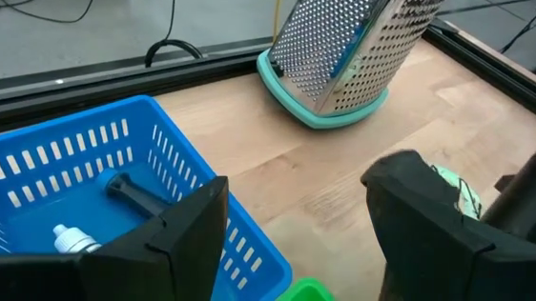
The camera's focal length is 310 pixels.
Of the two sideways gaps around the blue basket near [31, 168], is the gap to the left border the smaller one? Yes.
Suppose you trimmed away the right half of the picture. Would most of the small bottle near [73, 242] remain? Yes.
